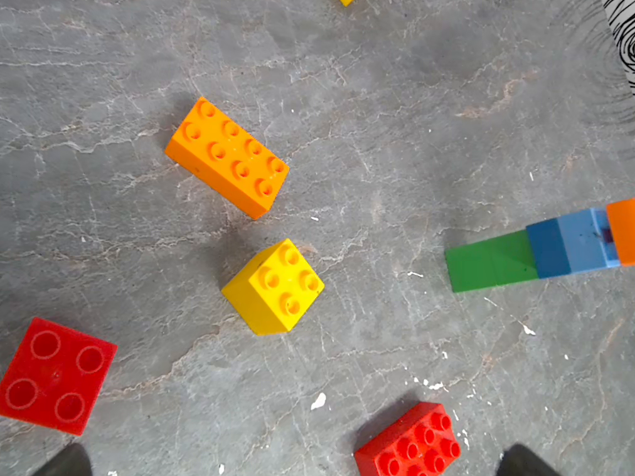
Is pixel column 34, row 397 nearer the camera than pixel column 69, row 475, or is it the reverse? Pixel column 69, row 475.
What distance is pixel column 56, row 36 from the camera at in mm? 207 millimeters.
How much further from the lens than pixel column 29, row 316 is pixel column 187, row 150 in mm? 38 millimeters.
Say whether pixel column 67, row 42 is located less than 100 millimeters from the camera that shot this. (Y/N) N.
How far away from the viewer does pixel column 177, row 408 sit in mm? 205 millimeters.
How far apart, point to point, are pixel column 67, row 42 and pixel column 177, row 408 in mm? 185 millimeters.
